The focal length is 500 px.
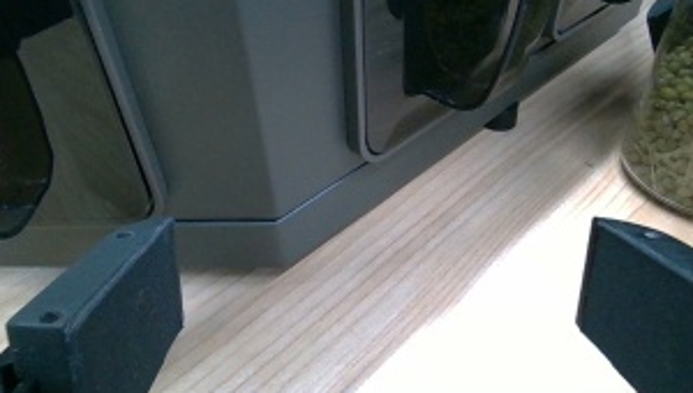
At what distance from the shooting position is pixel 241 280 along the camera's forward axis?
0.222 meters

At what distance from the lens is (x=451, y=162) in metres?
0.283

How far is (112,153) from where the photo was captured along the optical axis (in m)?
0.186

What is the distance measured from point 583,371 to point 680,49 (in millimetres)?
161

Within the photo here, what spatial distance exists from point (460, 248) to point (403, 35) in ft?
0.320

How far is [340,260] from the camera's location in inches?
9.05

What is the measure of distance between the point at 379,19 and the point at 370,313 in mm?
117

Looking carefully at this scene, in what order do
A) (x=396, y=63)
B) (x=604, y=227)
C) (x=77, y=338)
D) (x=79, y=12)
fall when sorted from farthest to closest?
(x=396, y=63), (x=79, y=12), (x=604, y=227), (x=77, y=338)

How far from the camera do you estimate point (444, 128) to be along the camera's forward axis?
27.3 cm

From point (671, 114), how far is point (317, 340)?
0.654ft

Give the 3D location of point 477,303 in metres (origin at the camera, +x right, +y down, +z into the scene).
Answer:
(0.054, 0.044, 0.207)

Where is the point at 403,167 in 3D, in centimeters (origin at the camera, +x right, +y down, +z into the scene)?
(2.9, -1.5, 25.9)

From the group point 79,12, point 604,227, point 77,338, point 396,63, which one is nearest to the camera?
point 77,338

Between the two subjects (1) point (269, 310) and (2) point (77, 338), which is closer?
(2) point (77, 338)

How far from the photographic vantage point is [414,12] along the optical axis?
206mm

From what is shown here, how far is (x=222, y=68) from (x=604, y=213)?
190 mm

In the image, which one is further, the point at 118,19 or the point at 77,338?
the point at 118,19

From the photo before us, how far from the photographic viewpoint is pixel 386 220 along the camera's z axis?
0.249 metres

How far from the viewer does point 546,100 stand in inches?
13.03

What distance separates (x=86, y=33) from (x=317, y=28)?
7.6 centimetres

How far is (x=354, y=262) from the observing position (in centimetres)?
22.9

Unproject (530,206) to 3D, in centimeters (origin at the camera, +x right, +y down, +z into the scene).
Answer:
(9.1, 0.5, 25.1)
